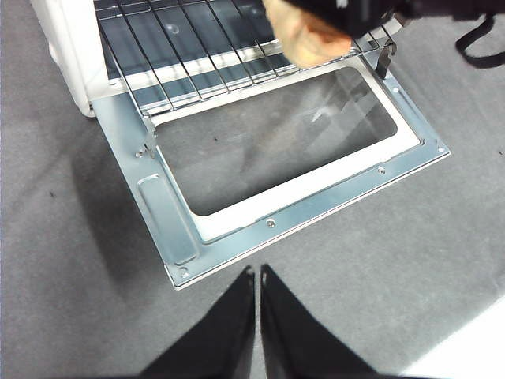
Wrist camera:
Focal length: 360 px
Operator: gripper to the bread @ <308, 35> move?? left right up down fwd back
Options: right: 0.036 m; up: 0.085 m; forward: 0.167 m | left: 0.036 m; down: 0.085 m; forward: 0.167 m | right: 0.036 m; down: 0.085 m; forward: 0.167 m | left: 0.036 m; up: 0.085 m; forward: 0.167 m
Robot: right: 0.036 m; up: 0.085 m; forward: 0.167 m
